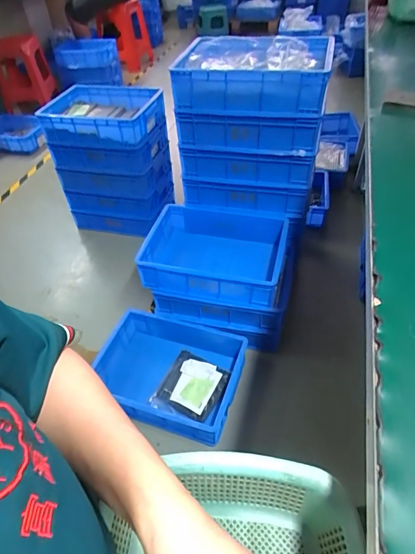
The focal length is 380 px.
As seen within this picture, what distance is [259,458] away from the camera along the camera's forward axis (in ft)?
1.12

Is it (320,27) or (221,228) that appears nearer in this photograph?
(221,228)

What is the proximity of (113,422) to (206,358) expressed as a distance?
967 millimetres

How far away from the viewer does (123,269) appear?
170.1cm

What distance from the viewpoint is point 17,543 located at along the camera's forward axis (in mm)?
163

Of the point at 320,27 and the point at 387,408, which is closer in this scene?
the point at 387,408

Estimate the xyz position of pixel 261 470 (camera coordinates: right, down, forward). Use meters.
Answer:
(0.048, 0.174, 0.337)

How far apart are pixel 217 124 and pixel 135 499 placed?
3.249ft

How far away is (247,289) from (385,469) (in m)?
0.79

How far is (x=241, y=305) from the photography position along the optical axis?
3.577 ft

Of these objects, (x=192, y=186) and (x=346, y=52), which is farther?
(x=346, y=52)

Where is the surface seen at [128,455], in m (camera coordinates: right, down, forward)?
(-0.053, 0.119, 0.248)

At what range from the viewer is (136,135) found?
1.34 meters

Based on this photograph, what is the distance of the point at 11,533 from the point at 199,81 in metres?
1.00

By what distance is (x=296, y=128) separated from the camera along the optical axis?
3.236ft

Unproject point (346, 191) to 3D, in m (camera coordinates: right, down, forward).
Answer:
(0.574, -0.351, 1.603)

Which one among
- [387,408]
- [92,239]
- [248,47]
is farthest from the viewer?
[92,239]

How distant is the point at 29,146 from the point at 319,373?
2.02 metres

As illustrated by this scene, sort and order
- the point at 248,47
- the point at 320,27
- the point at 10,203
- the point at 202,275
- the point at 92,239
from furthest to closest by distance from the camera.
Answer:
the point at 320,27 > the point at 10,203 > the point at 92,239 > the point at 248,47 > the point at 202,275

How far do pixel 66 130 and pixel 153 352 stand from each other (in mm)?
856

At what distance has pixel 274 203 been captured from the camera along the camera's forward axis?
116.9 centimetres

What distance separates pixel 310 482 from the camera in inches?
13.05

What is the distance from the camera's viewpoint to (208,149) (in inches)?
43.79
